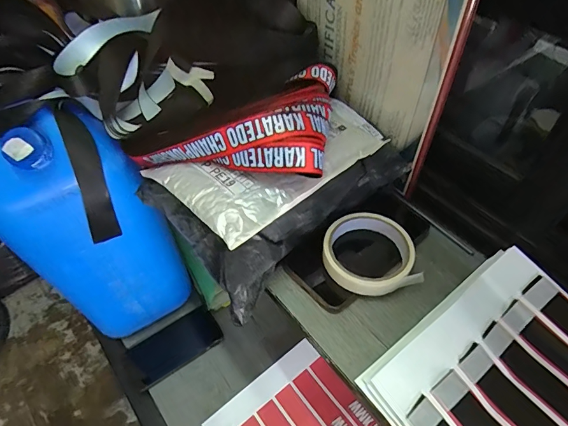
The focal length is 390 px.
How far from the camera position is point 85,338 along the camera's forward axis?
152.5 centimetres

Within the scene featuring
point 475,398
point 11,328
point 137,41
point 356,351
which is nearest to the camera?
point 475,398

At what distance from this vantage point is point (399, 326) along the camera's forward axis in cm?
37.7

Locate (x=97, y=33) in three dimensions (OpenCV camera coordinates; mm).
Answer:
(-204, -196, 429)

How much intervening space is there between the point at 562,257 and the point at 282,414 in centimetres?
43.5

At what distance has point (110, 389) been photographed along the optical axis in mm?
1387

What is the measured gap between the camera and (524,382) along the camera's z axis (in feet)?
1.090

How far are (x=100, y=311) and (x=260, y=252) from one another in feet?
1.165

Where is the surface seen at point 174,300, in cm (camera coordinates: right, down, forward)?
(-18.5, 14.7, 65.8)

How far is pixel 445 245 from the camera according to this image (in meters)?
0.434

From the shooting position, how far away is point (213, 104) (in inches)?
17.06

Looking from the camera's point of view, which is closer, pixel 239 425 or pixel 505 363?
pixel 505 363

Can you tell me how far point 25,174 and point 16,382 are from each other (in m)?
1.411

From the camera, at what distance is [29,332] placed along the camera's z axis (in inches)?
60.81

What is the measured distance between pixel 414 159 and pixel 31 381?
5.243 ft

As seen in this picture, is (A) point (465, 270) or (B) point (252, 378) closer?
(A) point (465, 270)

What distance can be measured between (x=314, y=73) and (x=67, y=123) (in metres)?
0.263

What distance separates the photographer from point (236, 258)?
34.6 cm

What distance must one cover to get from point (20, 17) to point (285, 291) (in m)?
0.438

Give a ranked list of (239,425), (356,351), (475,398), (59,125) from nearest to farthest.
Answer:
(475,398) → (356,351) → (59,125) → (239,425)

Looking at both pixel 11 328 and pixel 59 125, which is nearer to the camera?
pixel 59 125

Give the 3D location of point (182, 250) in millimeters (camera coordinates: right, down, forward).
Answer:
(-153, 56, 591)

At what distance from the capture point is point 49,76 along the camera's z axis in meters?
0.415
